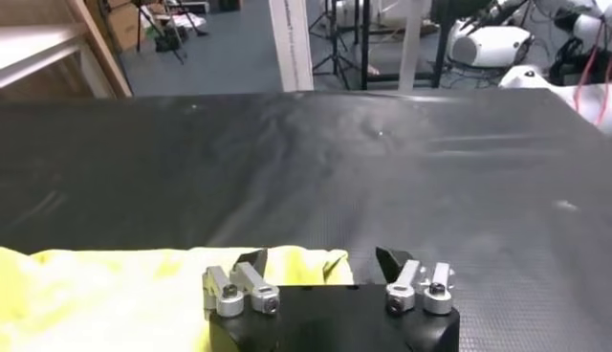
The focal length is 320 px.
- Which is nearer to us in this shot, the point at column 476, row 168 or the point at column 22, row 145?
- The point at column 476, row 168.
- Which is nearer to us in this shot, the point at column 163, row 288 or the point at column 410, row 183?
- The point at column 163, row 288.
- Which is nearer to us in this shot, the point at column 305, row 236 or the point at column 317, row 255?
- The point at column 317, row 255.
